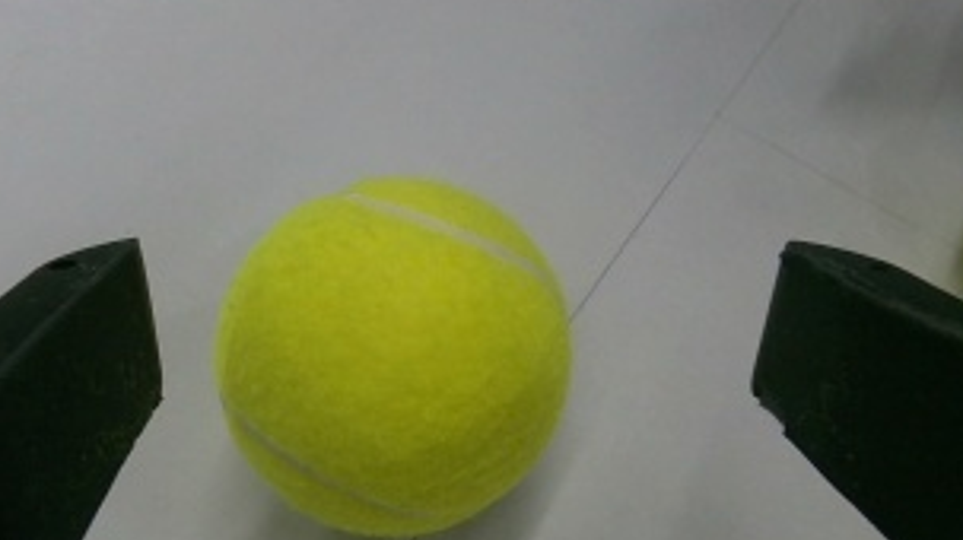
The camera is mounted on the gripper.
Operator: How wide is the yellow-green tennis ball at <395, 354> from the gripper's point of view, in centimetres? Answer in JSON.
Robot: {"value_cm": 5.9}
